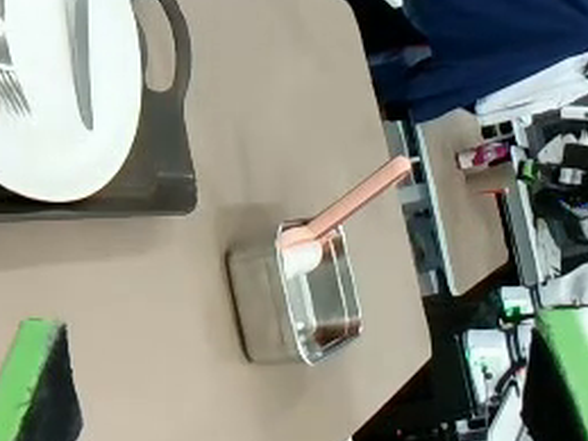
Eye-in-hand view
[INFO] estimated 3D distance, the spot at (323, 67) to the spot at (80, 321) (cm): 67
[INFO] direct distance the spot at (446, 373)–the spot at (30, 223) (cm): 181
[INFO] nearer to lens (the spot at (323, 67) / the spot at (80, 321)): spot at (80, 321)
